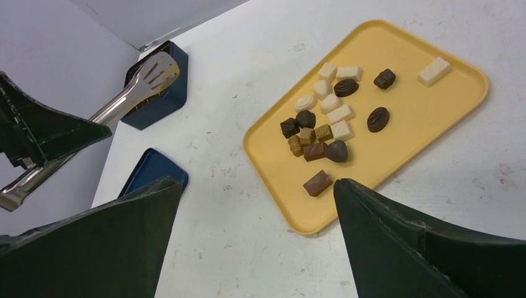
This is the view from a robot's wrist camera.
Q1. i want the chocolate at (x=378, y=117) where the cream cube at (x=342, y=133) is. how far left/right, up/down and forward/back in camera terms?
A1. 43 millimetres left, then 20 millimetres down, then 19 millimetres forward.

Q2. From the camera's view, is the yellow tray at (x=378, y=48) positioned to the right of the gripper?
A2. Yes.

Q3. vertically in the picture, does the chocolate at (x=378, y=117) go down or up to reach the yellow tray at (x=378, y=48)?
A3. Up.

